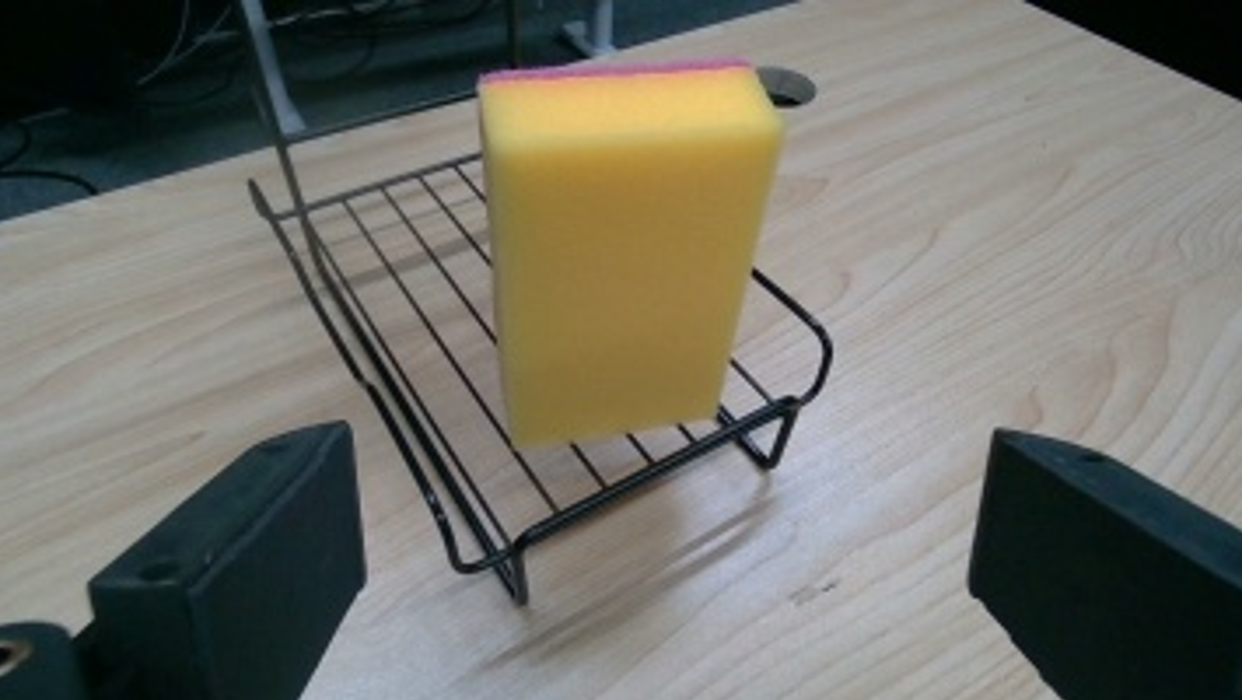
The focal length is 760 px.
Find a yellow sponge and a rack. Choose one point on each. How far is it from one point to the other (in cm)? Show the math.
Yellow sponge: at (631, 148), depth: about 17.3 cm
Rack: at (383, 243), depth: about 36.1 cm
Offset in the image plane: about 11.1 cm
Depth offset = 36.1 - 17.3 = 18.8 cm
Distance = sqrt(offset in the image plane^2 + depth offset^2) = sqrt(11.1^2 + 18.8^2) = 21.8 cm
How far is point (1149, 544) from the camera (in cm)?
6.9
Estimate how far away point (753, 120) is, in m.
0.177
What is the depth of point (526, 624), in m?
0.247
